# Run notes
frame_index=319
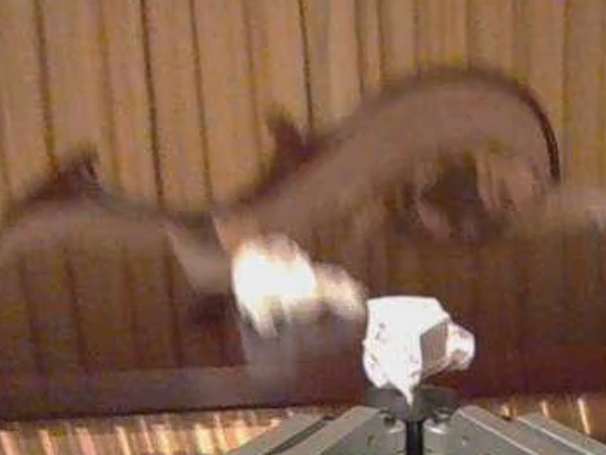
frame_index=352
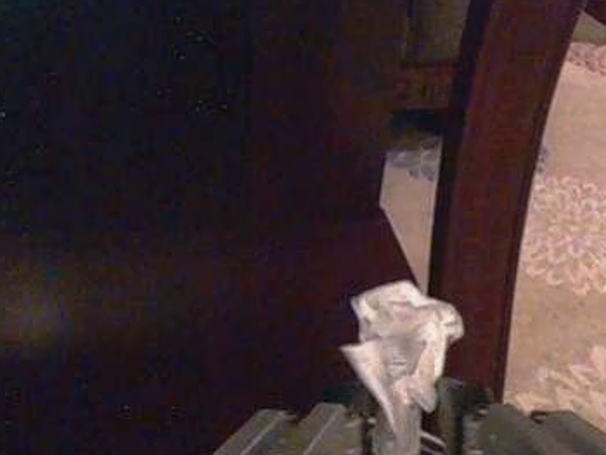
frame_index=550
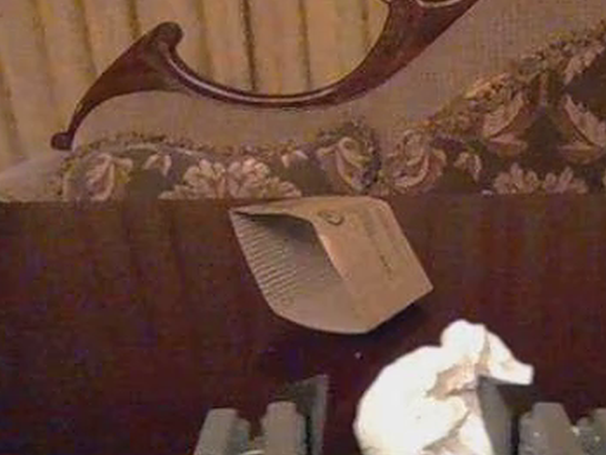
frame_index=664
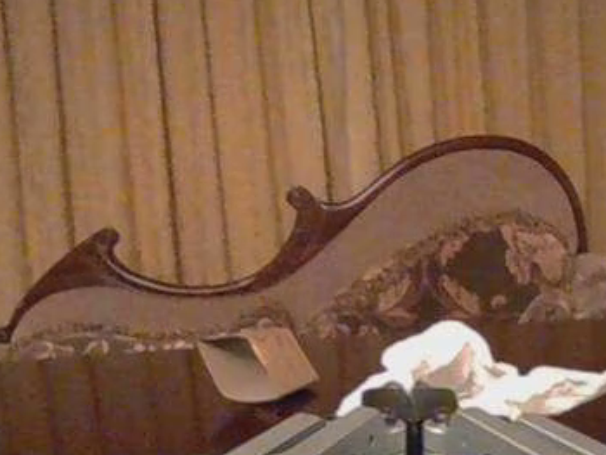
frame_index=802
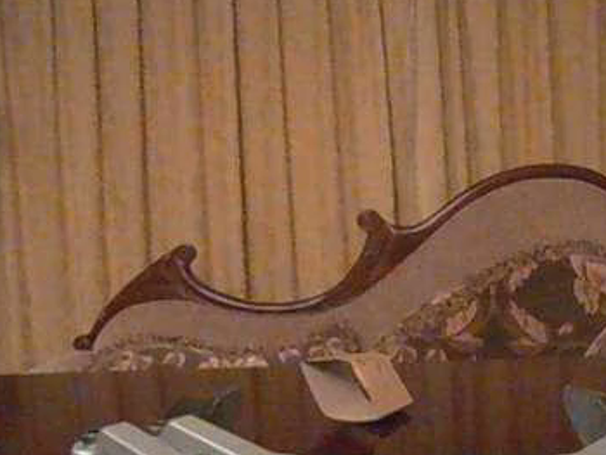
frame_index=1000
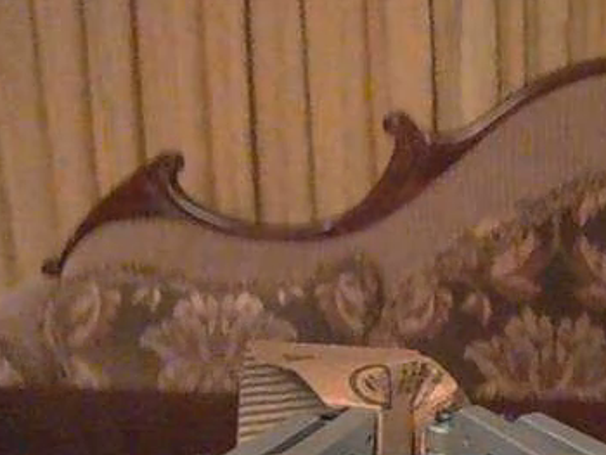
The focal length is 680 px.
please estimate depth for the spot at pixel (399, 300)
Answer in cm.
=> 133
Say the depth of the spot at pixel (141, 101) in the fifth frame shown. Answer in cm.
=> 260
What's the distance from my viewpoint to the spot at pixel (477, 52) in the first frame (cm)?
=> 244
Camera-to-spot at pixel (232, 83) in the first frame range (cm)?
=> 249
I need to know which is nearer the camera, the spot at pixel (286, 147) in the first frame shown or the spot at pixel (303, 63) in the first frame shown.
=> spot at pixel (286, 147) in the first frame shown
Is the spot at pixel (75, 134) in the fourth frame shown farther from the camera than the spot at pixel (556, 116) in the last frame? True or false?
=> True
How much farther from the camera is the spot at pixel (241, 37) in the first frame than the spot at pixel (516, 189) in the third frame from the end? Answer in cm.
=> 60
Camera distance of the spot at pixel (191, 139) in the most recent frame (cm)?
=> 221
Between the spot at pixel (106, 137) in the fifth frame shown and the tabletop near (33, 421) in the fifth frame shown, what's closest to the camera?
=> tabletop near (33, 421) in the fifth frame shown
